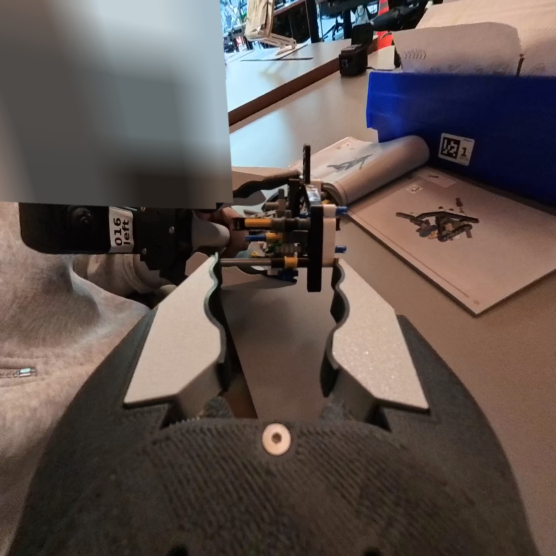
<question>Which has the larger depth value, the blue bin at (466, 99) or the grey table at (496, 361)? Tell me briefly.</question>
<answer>My answer is the blue bin.</answer>
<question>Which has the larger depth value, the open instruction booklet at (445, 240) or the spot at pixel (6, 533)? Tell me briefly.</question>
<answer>My answer is the open instruction booklet at (445, 240).</answer>
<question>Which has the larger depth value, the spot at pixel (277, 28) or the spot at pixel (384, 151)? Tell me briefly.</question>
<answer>My answer is the spot at pixel (277, 28).</answer>
